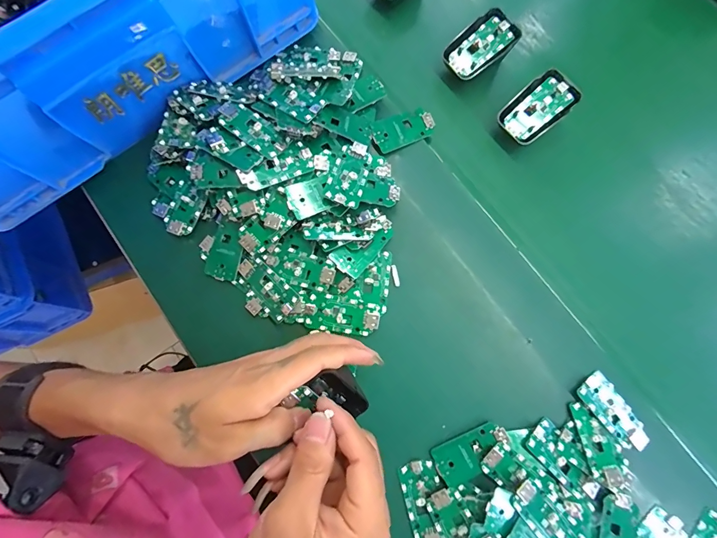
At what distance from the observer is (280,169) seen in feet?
1.071

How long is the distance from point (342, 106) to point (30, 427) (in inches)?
13.75

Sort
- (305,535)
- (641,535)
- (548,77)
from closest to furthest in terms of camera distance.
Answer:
(305,535), (641,535), (548,77)

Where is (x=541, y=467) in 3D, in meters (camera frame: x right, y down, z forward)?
(0.149, 0.161, 0.306)

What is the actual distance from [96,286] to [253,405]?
26.48 inches

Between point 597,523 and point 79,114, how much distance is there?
53.6 cm

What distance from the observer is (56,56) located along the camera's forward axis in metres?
0.252

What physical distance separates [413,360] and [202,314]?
7.77 inches

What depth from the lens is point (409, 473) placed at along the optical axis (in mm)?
315

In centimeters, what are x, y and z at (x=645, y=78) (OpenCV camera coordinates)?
(47.5, -31.6, 62.3)

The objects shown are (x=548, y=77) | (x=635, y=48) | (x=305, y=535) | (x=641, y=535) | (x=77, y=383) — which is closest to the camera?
(x=305, y=535)

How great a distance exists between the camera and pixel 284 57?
382 mm

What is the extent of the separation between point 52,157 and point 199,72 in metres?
0.152

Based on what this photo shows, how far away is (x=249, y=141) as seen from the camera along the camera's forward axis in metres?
0.321

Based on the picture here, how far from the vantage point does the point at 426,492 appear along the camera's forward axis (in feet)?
1.019

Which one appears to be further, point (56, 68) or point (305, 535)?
point (56, 68)

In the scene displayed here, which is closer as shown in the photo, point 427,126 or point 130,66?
point 130,66

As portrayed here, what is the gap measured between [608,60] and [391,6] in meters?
0.449

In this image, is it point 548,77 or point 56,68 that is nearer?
point 56,68

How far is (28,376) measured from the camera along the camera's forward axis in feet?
0.862

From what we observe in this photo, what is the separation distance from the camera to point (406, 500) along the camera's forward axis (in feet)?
1.022

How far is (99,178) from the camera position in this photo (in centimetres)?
36.7

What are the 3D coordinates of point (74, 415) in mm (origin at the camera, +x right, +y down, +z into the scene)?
(-178, 92, 235)
